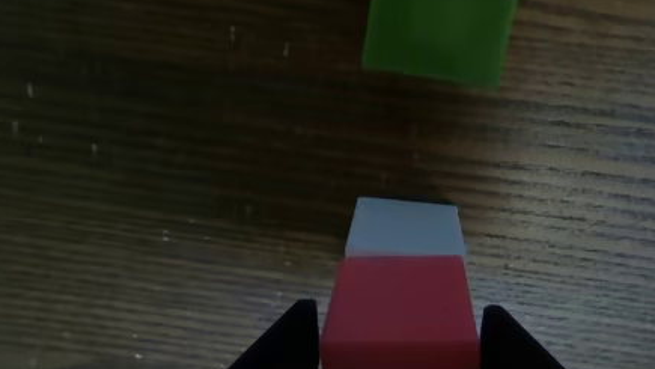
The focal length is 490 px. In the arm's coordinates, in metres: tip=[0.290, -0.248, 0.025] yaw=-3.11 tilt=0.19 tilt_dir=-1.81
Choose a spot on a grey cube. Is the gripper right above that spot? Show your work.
Grey cube: pixel (404, 228)
Where the gripper would land: (393, 334)
Offset right in the picture ≈ 0.002 m
Offset up in the picture ≈ 0.014 m
Picture right, in the arm's axes = (cos(yaw), sin(yaw)) = (cos(-3.11), sin(-3.11)) = (-1.000, -0.032)
Picture up, in the arm's axes = (-sin(yaw), cos(yaw)) = (0.032, -1.000)
Move = offset right * picture right + offset up * picture up = 0.002 * (-1.000, -0.032) + 0.014 * (0.032, -1.000) = (-0.002, -0.014) m
Target = tip + move = (0.290, -0.248) + (-0.002, -0.014) = (0.288, -0.262) m
Distance to move = sqrt((-0.002)^2 + (-0.014)^2) = 0.014 m
Lined up (within 0.02 m)? 0.014 < 0.02, so yes
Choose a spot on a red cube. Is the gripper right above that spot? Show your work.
Red cube: pixel (399, 332)
Where the gripper would land: (393, 334)
Offset right in the picture ≈ 0.001 m
Offset up in the picture ≈ 0.011 m
Picture right, in the arm's axes = (cos(yaw), sin(yaw)) = (cos(-3.11), sin(-3.11)) = (-1.000, -0.032)
Picture up, in the arm's axes = (-sin(yaw), cos(yaw)) = (0.032, -1.000)
Move = offset right * picture right + offset up * picture up = 0.001 * (-1.000, -0.032) + 0.011 * (0.032, -1.000) = (-0.001, -0.011) m
Target = tip + move = (0.290, -0.248) + (-0.001, -0.011) = (0.289, -0.259) m
Distance to move = sqrt((-0.001)^2 + (-0.011)^2) = 0.011 m
Lined up (within 0.02 m)? 0.011 < 0.02, so yes
